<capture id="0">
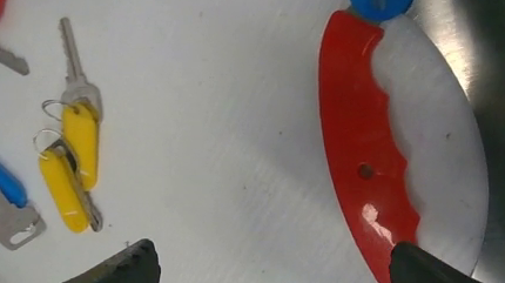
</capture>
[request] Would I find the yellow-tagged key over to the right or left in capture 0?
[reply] left
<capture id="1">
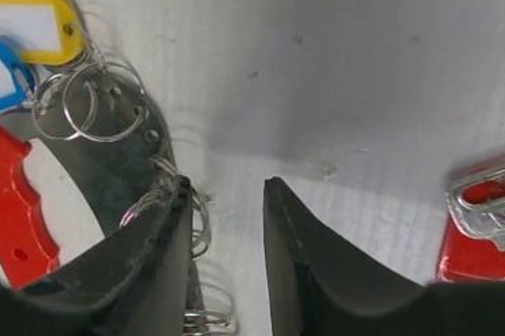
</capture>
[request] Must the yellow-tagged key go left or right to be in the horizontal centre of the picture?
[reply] right
